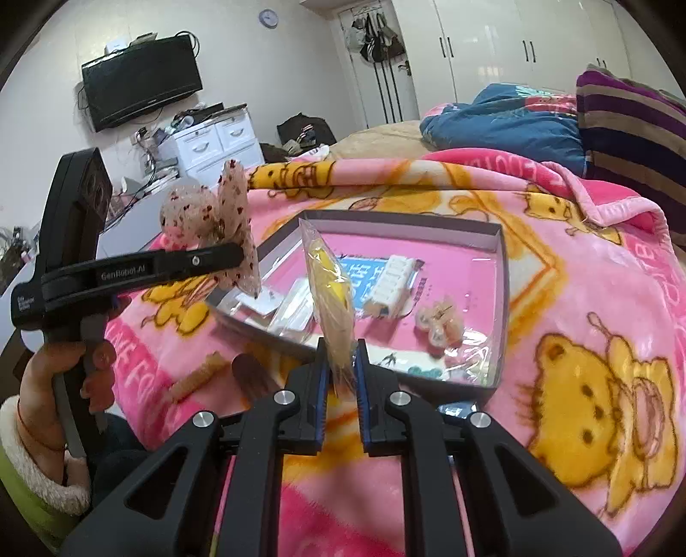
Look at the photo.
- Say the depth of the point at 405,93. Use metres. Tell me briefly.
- The camera is separated from the point at 405,93 by 2.415 metres.
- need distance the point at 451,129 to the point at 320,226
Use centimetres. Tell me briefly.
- As the crow flies, the point at 451,129 to the point at 320,226 is 50.4 centimetres.
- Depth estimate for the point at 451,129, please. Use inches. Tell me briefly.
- In this image, the depth of the point at 451,129 is roughly 23.3 inches.
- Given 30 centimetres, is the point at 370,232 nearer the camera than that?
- no
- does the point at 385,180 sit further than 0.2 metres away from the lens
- yes
